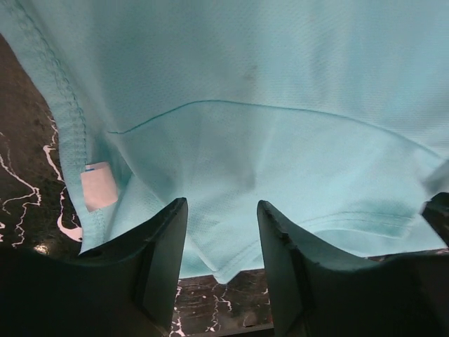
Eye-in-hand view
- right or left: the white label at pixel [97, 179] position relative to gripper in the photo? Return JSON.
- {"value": "left"}
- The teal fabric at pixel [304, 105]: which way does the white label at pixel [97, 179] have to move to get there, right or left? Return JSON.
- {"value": "right"}
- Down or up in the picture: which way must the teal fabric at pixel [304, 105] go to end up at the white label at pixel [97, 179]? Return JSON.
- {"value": "down"}
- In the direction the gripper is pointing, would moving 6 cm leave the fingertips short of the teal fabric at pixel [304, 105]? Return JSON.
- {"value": false}
